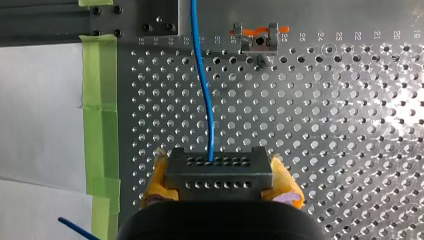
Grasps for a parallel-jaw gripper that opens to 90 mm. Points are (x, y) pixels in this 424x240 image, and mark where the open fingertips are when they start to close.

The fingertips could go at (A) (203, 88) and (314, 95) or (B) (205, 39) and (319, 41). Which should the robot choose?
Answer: B

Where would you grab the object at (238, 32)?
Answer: [[257, 58], [262, 17]]

